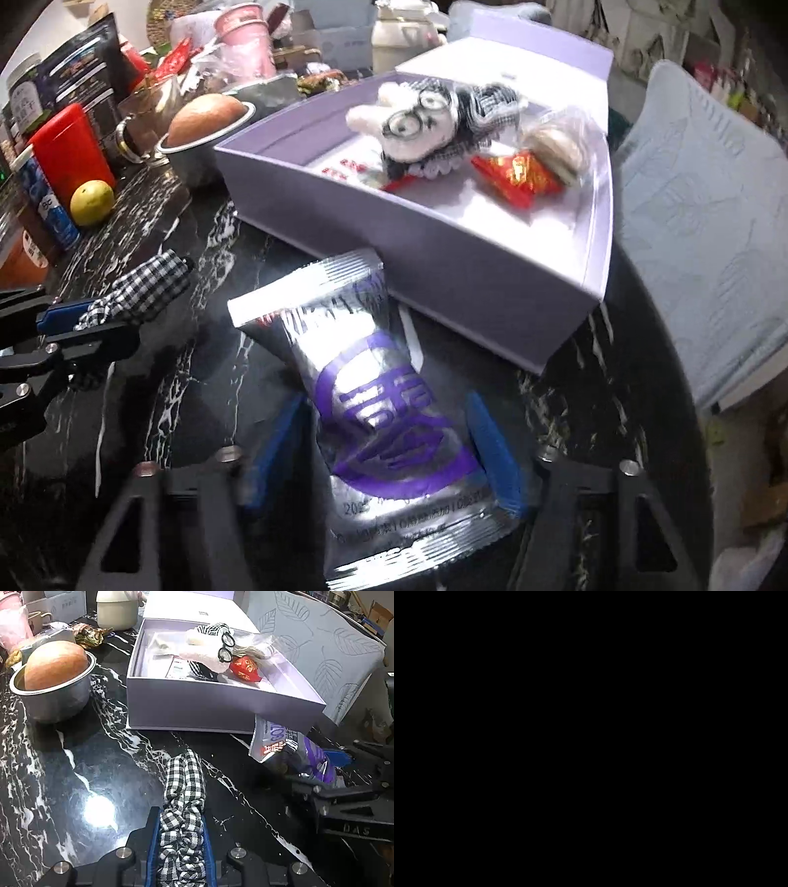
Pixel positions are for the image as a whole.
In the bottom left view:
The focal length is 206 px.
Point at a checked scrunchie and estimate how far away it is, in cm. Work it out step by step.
Pixel: (183, 818)
Endpoints: (160, 828), (203, 828)
Size in the image = 203 - 160 = 43 px
Real size ≈ 2.3 cm
Depth = focal length · real size / size in the image = 206 · 2.3 / 43 = 11.0 cm
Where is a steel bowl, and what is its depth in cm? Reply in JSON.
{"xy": [55, 698], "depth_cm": 15.8}
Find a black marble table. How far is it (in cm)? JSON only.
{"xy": [45, 785], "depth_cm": 15.1}
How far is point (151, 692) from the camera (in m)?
0.170
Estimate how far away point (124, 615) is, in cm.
35.3
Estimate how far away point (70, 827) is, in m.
0.134
